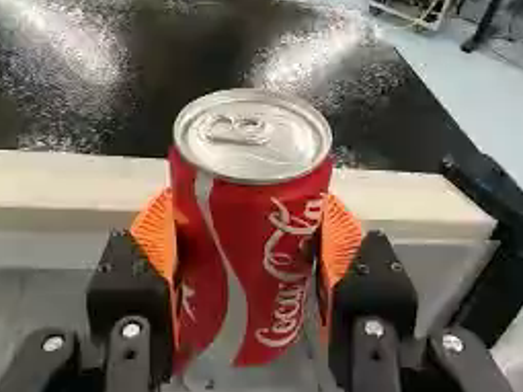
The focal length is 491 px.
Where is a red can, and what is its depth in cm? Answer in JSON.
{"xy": [249, 239], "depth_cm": 17.9}
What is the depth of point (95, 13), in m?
0.523
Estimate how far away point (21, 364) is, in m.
0.118
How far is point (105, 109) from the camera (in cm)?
38.6
